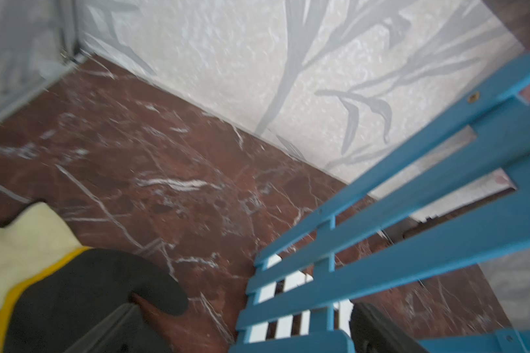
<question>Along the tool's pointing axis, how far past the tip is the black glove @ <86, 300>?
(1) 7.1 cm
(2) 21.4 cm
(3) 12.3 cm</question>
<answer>(1) 7.1 cm</answer>
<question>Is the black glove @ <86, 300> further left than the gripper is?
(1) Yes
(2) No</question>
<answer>(1) Yes</answer>
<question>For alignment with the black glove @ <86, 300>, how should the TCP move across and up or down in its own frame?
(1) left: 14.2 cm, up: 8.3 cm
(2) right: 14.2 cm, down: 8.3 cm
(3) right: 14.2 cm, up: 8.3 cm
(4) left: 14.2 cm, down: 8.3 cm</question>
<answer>(4) left: 14.2 cm, down: 8.3 cm</answer>
